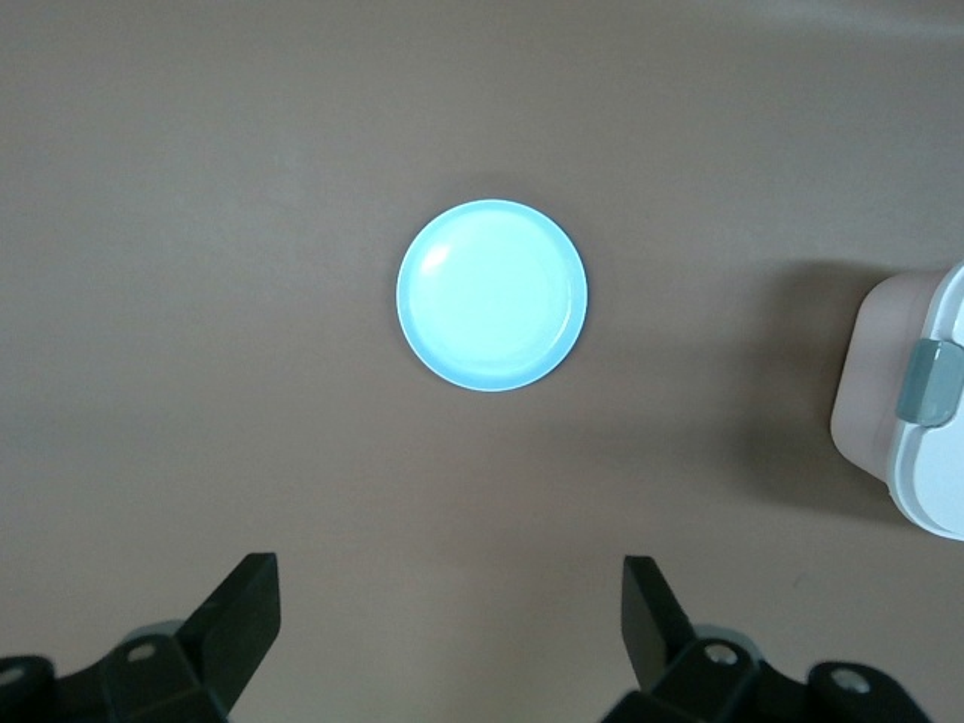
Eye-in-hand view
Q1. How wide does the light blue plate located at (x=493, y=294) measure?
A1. 0.187 metres

